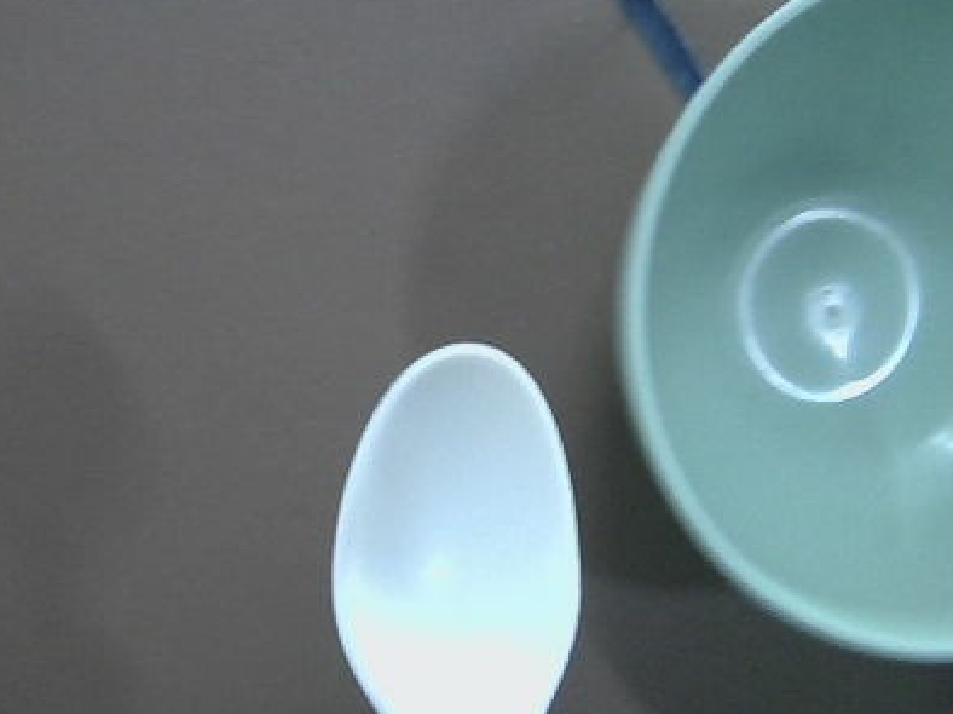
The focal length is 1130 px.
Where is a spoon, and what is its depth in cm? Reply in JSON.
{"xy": [455, 596], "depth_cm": 15.4}
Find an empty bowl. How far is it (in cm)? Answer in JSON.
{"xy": [915, 306], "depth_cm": 26.6}
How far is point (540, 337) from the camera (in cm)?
26.4
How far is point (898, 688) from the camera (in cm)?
27.4
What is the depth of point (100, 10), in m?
0.25
